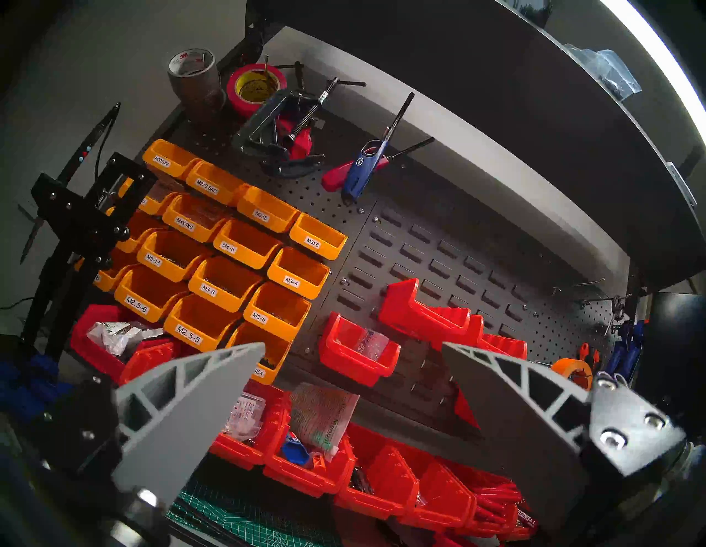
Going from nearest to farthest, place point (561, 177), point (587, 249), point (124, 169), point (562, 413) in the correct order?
point (562, 413)
point (124, 169)
point (561, 177)
point (587, 249)

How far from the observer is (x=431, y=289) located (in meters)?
0.57

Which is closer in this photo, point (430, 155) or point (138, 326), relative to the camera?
point (138, 326)

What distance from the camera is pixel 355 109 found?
0.73m

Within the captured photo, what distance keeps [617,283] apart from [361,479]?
3.708 ft

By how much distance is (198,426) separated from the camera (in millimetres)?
67

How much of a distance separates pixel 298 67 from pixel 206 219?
0.35 meters

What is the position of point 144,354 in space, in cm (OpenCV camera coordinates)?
(-26.6, 10.2, 30.6)

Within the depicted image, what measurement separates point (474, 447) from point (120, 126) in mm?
1224

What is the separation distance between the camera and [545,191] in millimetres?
827

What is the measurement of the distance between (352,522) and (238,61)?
3.335 ft

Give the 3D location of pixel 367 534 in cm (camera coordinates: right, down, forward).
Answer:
(2.5, 44.5, 38.5)

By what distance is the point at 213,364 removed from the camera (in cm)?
7.8

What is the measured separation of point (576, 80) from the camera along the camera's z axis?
40.1cm

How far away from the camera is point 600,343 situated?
65.6 cm

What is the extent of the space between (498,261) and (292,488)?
0.64 meters

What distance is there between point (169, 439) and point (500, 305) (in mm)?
670

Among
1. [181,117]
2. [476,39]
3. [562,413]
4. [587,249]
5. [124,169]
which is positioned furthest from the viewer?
[587,249]

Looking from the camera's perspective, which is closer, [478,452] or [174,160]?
[174,160]

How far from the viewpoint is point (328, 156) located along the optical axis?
1.886ft

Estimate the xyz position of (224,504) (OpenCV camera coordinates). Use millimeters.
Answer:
(-178, 320, 311)

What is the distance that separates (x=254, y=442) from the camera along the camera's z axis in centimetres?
35.0

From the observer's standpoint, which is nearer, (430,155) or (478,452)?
(478,452)
